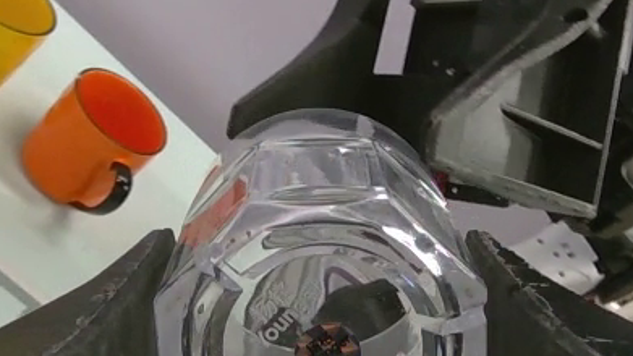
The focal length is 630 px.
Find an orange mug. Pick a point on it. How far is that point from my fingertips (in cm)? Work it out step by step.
Where the fingertips would meet: pixel (324, 245), depth ≈ 14.9 cm
Orange mug: pixel (102, 131), depth ≈ 47.4 cm
Ahead = object depth - fingertip depth = 47.4 - 14.9 = 32.5 cm
Right of the fingertips ≈ -17.1 cm
Down from the fingertips ≈ -4.6 cm
Total distance = √(ahead² + right² + down²) = √(32.5² + (-17.1)² + (-4.6)²) = 37.0 cm
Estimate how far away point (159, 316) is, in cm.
11.7
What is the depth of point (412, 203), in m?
0.13
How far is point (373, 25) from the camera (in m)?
0.27
